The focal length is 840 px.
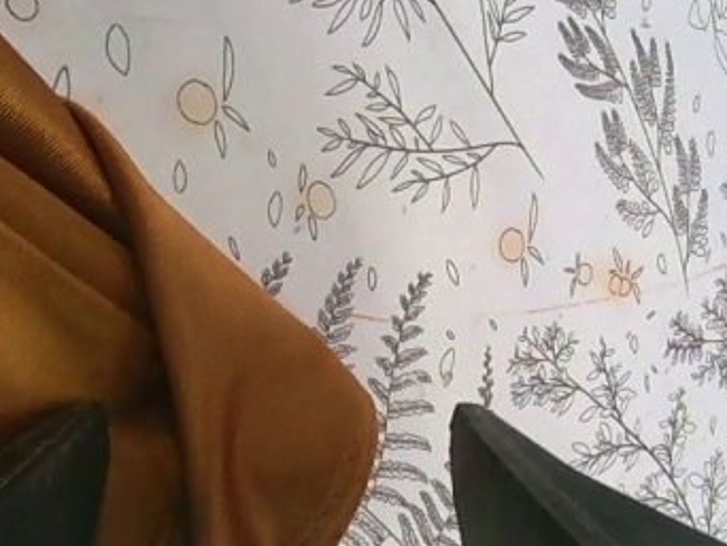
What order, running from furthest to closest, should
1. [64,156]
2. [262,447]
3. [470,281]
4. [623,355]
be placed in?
[623,355] > [470,281] > [262,447] > [64,156]

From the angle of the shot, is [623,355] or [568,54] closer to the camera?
[568,54]

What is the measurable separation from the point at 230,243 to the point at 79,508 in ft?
0.21

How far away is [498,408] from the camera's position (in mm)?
215

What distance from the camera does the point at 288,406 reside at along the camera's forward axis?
6.32 inches

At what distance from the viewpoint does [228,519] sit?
155 millimetres

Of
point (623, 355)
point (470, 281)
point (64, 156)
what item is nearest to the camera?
point (64, 156)

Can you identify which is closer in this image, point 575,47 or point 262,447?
point 262,447

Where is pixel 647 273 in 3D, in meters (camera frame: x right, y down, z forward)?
(0.078, 0.000, 0.239)

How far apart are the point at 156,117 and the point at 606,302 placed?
0.13 metres

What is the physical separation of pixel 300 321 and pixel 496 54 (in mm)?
81

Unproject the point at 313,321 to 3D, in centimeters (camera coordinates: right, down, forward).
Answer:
(-1.1, 1.1, 18.1)

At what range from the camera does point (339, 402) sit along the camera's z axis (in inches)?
6.57

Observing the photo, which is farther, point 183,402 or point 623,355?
point 623,355

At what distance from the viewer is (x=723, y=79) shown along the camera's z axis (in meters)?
0.24

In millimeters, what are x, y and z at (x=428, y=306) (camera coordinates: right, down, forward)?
(15, 8, 198)

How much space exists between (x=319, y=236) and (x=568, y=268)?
0.08 m

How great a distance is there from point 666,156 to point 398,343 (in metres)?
0.10

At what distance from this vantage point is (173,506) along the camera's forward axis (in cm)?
15.2

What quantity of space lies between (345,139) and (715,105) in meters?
0.12

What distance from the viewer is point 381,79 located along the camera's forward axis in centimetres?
18.2

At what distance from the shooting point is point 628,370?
0.790ft

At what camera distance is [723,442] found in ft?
0.89
